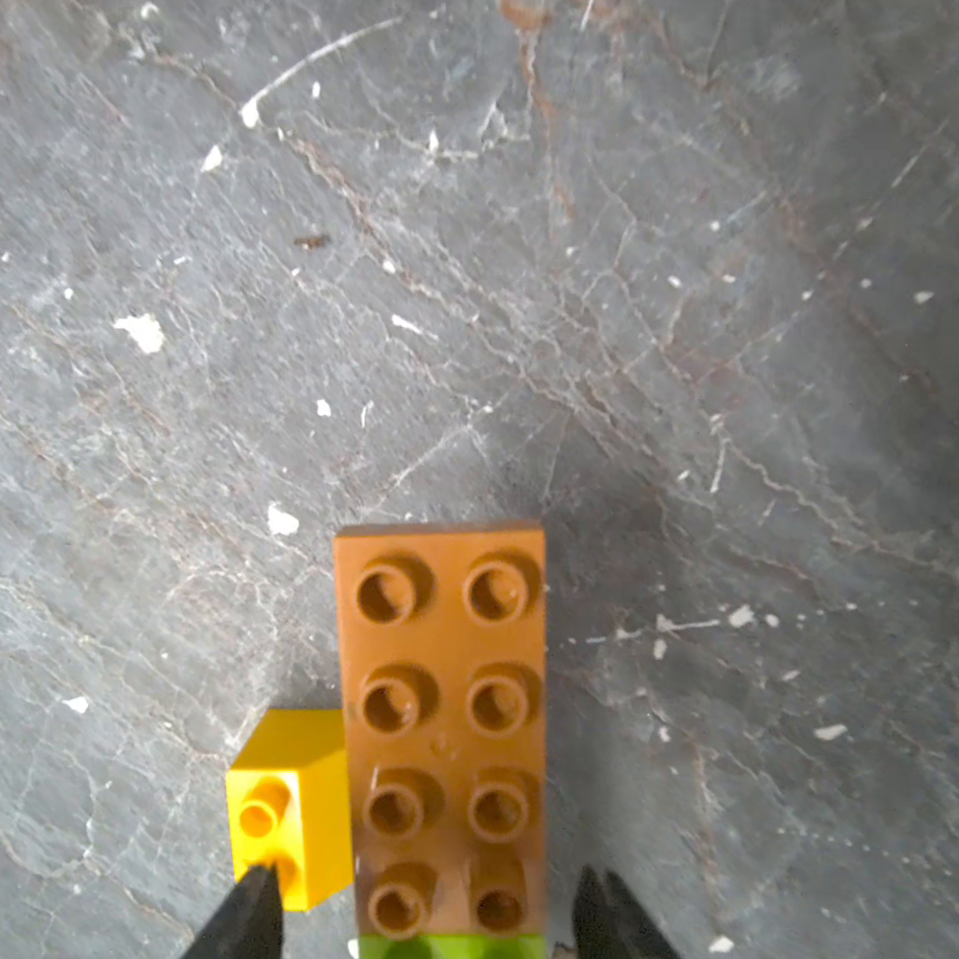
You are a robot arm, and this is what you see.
### From the camera's viewpoint, is the gripper to the left of the yellow brick at pixel (288,777)?
no

### In the camera image, is the joined orange oblong studded plate at pixel (437,594) up or down from the yellow brick at pixel (288,777)?
up

### Quick one: in the image, is the joined orange oblong studded plate at pixel (437,594) right of the yellow brick at pixel (288,777) or left of it?
right

